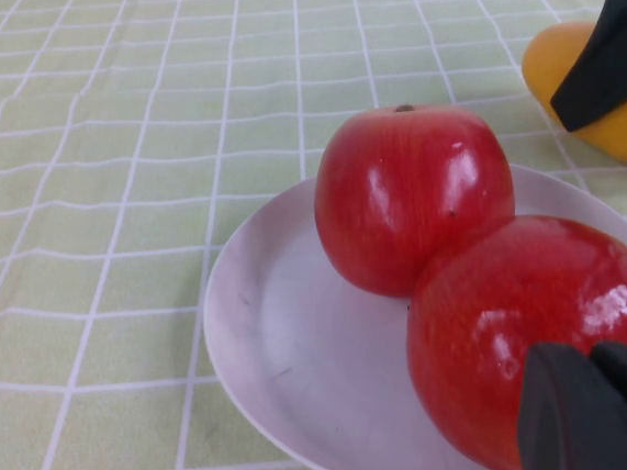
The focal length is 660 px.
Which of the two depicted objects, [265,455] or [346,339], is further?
[346,339]

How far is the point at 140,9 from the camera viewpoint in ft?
1.836

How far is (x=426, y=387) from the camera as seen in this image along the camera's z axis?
20.0 cm

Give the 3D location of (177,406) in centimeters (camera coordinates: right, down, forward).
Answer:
(-5.3, 6.7, 25.7)

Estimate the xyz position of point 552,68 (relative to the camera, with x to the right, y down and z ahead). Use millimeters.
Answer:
(124, -86, 348)

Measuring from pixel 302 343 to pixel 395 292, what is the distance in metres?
0.047

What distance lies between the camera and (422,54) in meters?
0.466

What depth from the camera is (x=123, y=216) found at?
34.9cm

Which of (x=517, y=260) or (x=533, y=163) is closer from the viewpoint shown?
(x=517, y=260)

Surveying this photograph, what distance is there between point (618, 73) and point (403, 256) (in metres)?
0.142

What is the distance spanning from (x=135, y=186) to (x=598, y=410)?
1.044 ft

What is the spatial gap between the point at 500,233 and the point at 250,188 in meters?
0.182

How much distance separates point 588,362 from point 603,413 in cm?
1.7

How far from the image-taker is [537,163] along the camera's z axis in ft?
1.179

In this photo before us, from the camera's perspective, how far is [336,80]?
1.465 feet

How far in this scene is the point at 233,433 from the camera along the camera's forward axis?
246 millimetres

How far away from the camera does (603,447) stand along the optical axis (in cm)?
7.6

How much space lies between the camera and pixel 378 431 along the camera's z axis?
239mm

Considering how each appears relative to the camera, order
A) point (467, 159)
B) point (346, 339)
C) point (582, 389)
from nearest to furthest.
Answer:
point (582, 389), point (467, 159), point (346, 339)

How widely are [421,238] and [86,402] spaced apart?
14.5cm

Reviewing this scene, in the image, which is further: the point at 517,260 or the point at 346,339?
the point at 346,339

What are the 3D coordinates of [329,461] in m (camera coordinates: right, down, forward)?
(0.006, 0.078, 0.226)

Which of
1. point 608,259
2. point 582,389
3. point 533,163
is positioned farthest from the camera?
point 533,163
